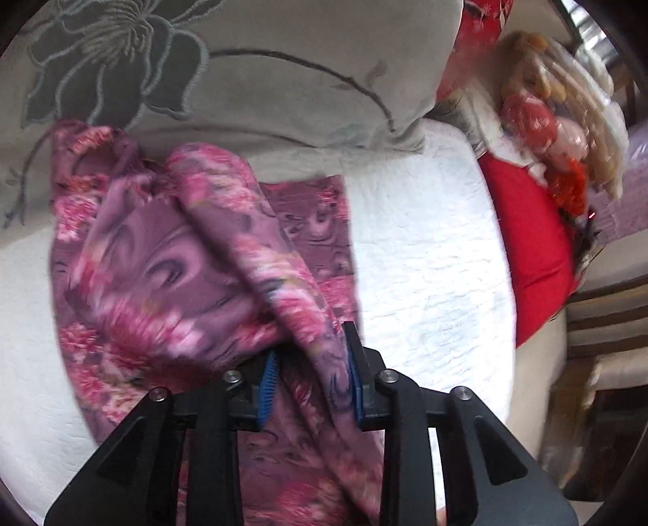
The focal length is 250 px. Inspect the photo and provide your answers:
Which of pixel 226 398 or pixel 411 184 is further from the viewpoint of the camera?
pixel 411 184

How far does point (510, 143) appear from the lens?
1.233 ft

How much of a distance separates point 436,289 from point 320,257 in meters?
0.108

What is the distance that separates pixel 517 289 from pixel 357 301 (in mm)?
347

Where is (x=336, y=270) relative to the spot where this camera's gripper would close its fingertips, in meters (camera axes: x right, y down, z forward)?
(0.015, -0.032, 0.041)

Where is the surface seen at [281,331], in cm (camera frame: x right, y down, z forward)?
(-1.3, 2.5, 9.2)

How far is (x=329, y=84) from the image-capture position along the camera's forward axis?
15.2 centimetres

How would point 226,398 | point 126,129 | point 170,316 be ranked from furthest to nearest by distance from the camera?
point 126,129 → point 170,316 → point 226,398

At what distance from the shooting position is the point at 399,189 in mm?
211

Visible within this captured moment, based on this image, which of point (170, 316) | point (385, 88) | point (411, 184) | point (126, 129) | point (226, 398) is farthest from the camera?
point (411, 184)

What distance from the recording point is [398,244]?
19.6cm

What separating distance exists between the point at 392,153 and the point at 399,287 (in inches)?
5.20

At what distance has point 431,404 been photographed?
65mm

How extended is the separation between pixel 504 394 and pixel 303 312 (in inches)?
13.06

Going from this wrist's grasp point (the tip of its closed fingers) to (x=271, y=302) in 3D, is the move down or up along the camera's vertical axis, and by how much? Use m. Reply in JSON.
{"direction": "up", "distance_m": 0.021}

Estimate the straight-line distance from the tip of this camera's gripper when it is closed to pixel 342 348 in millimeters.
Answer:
43

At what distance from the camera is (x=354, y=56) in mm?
132

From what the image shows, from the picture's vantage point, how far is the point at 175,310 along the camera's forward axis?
0.286 feet

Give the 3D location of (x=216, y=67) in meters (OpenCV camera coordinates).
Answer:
(-0.064, -0.129, 0.114)

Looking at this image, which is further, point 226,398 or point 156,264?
point 156,264

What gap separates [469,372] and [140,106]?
0.360 metres

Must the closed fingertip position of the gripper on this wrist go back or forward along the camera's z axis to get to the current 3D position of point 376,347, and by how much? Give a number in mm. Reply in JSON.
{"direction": "forward", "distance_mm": 41}

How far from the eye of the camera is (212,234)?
0.302 feet

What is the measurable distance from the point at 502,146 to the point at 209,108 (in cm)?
54.1

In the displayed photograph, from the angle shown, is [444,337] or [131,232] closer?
[131,232]

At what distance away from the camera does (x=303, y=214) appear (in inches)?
6.98

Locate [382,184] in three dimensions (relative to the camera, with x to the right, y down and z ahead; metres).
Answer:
(0.059, -0.071, 0.206)
